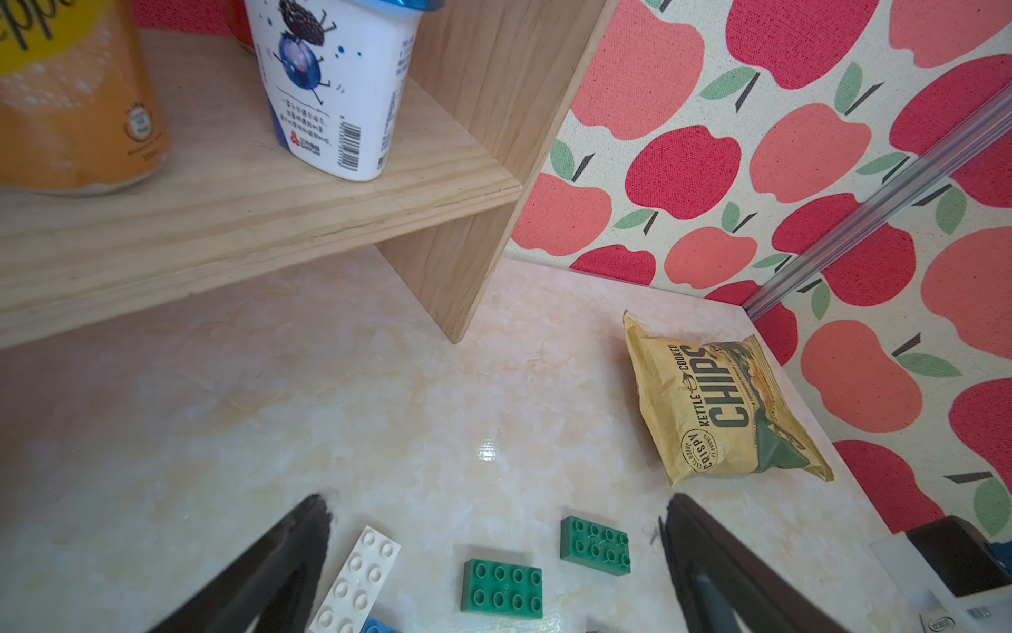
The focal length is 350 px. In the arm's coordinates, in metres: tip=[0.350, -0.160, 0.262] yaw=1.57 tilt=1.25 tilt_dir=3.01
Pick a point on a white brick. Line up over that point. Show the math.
White brick: pixel (356, 581)
Going straight down, the gripper lands at: (381, 609)
Gap right in the picture ≈ -0.023 m
Gap up in the picture ≈ 0.013 m
Picture right, in the arm's axes = (cos(yaw), sin(yaw)) = (cos(1.57), sin(1.57)) = (0.001, 1.000)
Picture up, in the arm's axes = (-sin(yaw), cos(yaw)) = (-1.000, 0.001)
Move = gap right * picture right + gap up * picture up = -0.023 * (0.001, 1.000) + 0.013 * (-1.000, 0.001) = (-0.013, -0.023) m
New position = tip + move = (0.350, -0.160) + (-0.013, -0.023) = (0.337, -0.183) m
Distance to move = sqrt((-0.013)^2 + (-0.023)^2) = 0.026 m
Lined up before moving (within 0.02 m)? 0.026 >= 0.02, so no
